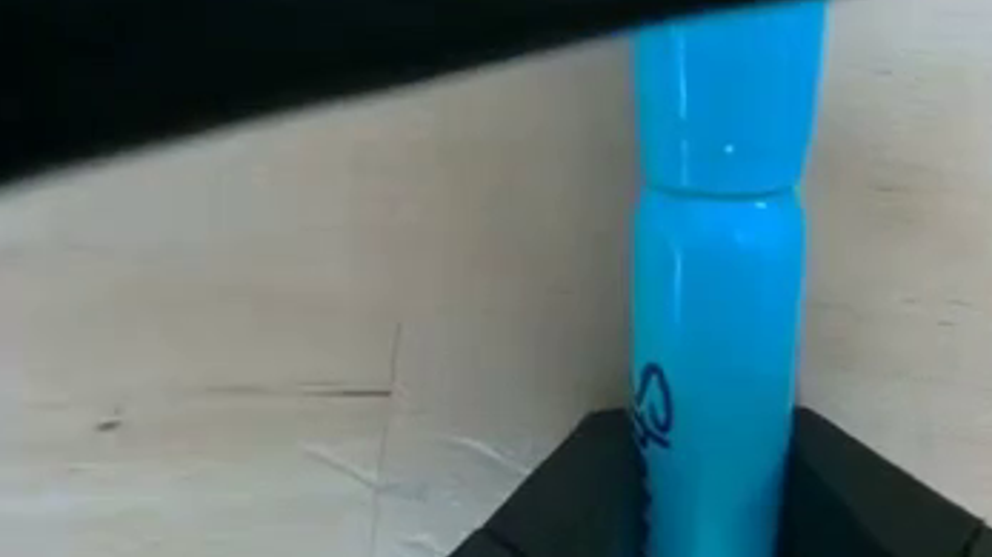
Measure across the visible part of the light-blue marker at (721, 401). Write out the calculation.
Actual size ≈ 1.5 cm
Edges: (633, 399), (793, 403)
Size in the image = sqrt((793 - 633)^2 + (403 - 399)^2) = 160 px
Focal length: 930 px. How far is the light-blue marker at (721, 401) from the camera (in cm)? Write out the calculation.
Depth = focal length * actual size / size in the image = 930 * 1.5 / 160 = 8.7 cm
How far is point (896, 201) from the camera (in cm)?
9.0
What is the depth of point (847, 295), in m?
0.09
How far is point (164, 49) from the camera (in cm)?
8.1
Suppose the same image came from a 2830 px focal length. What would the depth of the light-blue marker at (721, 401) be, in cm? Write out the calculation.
Depth = focal length * actual size / size in the image = 2830 * 1.5 / 160 = 26.5 cm
